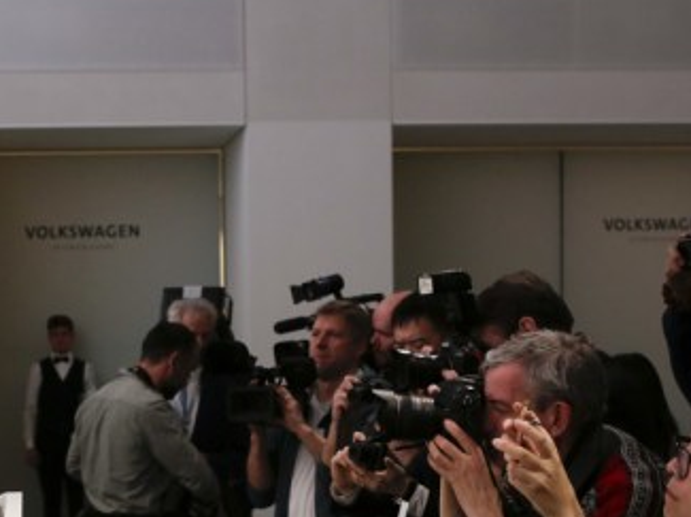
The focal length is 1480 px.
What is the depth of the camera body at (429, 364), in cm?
308.4
